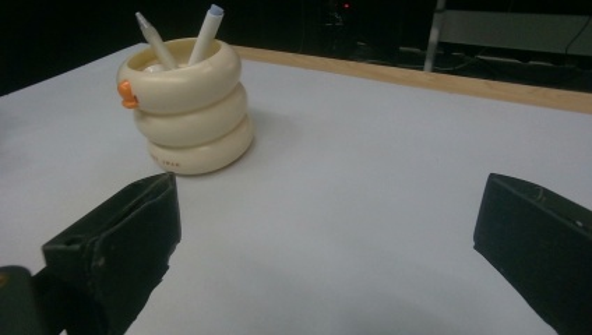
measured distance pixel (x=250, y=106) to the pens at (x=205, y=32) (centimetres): 12.2
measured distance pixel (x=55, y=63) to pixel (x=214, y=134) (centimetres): 67.1
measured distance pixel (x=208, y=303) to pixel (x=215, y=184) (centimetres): 10.9
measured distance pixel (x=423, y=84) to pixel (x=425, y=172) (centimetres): 21.7
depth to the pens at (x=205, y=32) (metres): 0.263
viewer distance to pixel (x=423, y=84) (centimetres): 42.7
